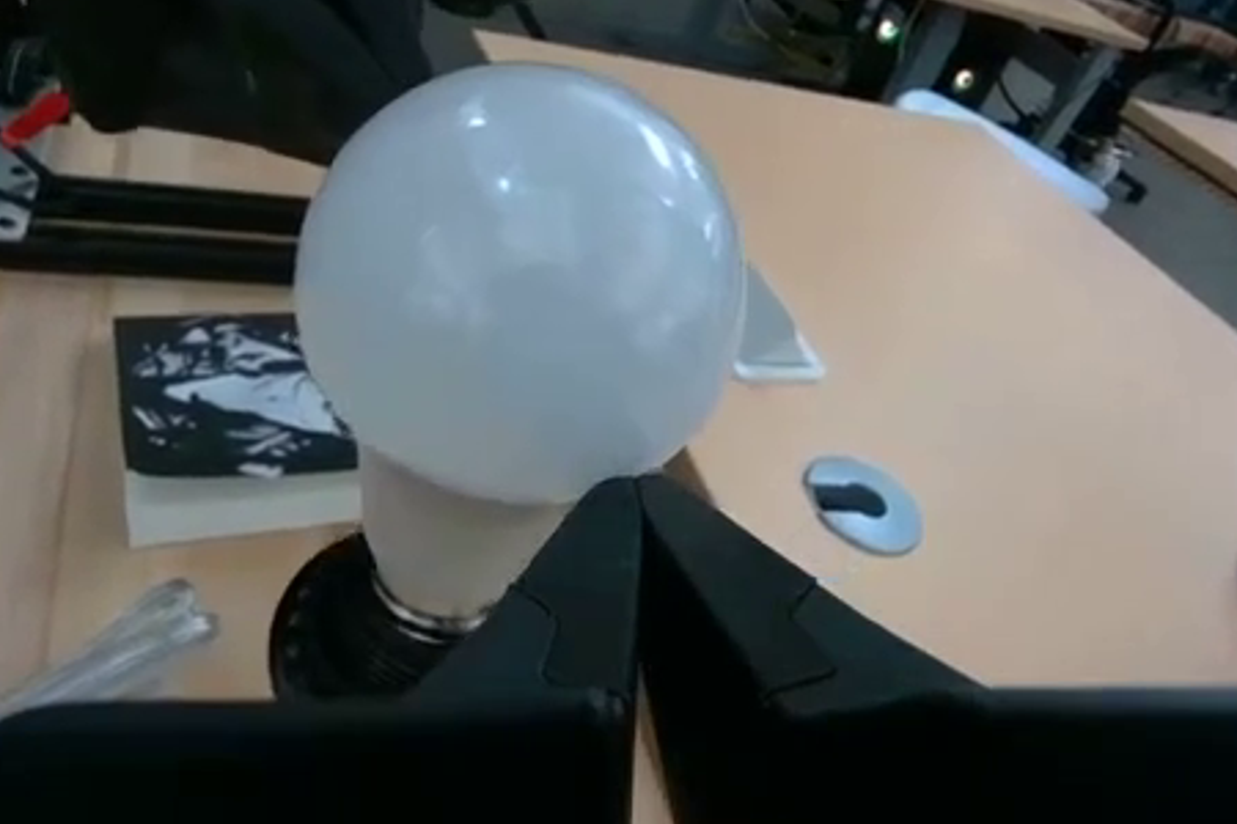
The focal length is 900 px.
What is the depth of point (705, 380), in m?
0.12
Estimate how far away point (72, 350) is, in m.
0.46
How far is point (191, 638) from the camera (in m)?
0.34
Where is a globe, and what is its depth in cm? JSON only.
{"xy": [515, 287], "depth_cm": 11.0}
